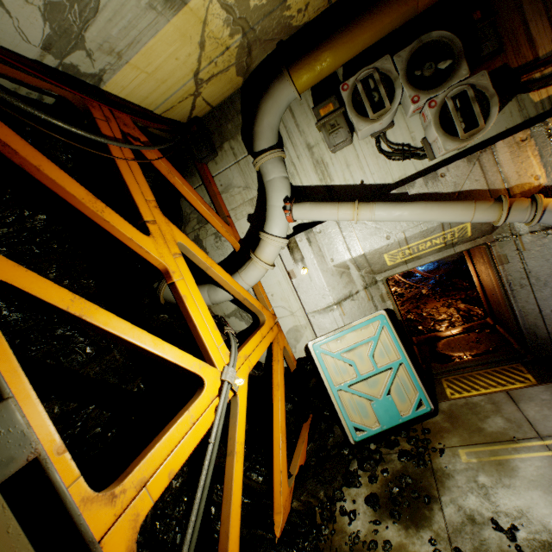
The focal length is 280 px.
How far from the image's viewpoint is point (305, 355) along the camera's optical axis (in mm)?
6449

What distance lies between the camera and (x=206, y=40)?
4.04 m

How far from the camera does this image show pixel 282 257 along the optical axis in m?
5.62

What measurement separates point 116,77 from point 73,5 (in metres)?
1.10

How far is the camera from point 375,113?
4.47m

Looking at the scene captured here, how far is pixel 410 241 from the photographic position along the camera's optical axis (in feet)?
16.5

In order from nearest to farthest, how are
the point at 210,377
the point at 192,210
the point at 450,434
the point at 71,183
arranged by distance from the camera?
the point at 71,183 → the point at 210,377 → the point at 450,434 → the point at 192,210

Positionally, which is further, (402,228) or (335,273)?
(335,273)

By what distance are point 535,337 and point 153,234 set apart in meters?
6.86

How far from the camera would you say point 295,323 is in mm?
6340

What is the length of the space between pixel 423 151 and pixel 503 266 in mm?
2572

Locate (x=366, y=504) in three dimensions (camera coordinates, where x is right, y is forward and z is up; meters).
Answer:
(1.34, 4.06, -3.37)

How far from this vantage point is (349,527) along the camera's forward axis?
152 inches

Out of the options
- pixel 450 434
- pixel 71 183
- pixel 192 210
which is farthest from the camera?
pixel 192 210

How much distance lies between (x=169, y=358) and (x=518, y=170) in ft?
18.8

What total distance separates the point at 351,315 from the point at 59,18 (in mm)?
5872

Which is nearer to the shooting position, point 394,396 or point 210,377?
point 210,377

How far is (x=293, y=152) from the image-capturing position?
549 centimetres

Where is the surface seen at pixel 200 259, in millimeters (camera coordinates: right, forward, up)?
(-1284, 4695, 286)

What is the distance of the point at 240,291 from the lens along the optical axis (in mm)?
5406

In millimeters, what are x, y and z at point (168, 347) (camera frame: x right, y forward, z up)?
(-1337, 3436, -886)

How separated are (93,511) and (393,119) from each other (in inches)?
251

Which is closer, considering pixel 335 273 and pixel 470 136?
pixel 470 136
